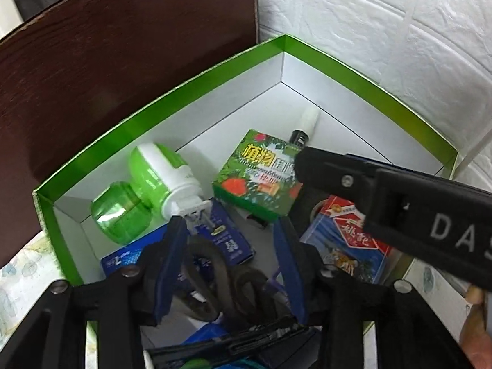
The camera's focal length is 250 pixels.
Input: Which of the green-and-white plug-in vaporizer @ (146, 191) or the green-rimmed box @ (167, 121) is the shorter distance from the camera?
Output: The green-and-white plug-in vaporizer, it seems.
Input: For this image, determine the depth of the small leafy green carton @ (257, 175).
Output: Its depth is about 0.173 metres.
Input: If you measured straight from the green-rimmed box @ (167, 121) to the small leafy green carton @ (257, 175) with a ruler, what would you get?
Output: Somewhere around 0.088 metres.
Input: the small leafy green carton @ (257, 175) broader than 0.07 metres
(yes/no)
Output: no
